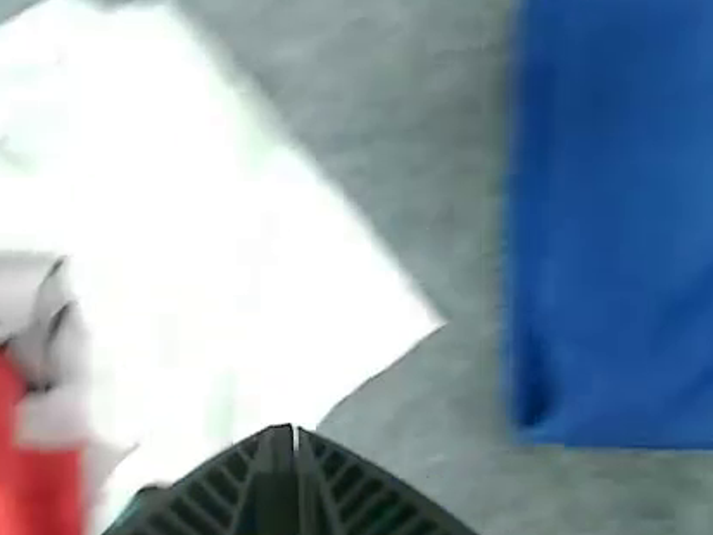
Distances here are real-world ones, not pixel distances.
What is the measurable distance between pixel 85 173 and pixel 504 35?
0.14 meters

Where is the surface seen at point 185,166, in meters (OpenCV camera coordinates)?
(-0.052, -0.031, 0.239)

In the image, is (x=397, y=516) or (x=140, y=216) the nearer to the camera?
(x=397, y=516)

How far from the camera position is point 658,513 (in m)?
0.25

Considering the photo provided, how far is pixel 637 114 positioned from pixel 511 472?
119 millimetres

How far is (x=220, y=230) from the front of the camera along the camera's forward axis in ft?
0.79

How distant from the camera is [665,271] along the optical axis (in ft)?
0.80

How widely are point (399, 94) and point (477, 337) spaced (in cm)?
8.2

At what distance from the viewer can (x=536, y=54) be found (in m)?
0.25

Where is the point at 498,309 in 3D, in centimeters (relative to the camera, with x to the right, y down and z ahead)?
(4.5, 1.4, 25.0)

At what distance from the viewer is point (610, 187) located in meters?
0.25

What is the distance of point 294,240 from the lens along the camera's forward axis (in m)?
0.25

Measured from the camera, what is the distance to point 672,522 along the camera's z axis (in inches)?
9.78

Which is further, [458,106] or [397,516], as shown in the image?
[458,106]

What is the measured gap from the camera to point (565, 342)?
9.40 inches

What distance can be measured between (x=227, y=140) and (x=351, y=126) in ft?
0.13

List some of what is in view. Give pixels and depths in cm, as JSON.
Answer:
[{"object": "white shirt", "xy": [189, 245], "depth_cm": 23.8}]
